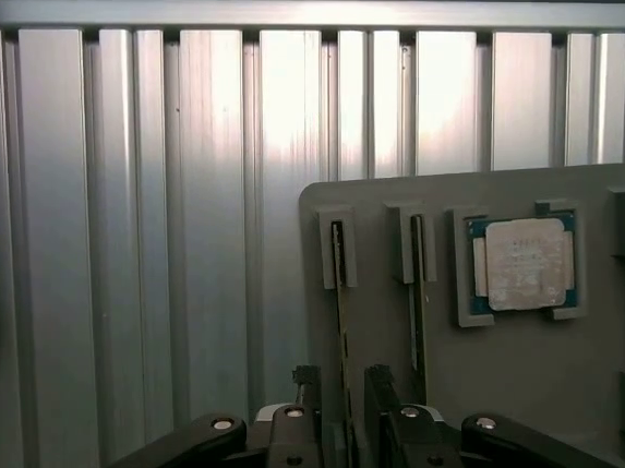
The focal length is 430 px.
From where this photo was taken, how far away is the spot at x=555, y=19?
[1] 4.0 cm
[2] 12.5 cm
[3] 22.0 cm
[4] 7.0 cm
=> [3]
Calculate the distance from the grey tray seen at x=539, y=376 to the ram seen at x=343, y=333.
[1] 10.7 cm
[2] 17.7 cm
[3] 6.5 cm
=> [1]
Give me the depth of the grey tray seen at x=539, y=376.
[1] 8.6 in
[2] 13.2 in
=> [1]
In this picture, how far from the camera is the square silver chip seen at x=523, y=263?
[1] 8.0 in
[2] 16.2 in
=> [1]
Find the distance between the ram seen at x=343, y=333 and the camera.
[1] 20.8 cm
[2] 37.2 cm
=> [1]
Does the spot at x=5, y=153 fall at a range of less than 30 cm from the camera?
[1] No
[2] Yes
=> [2]
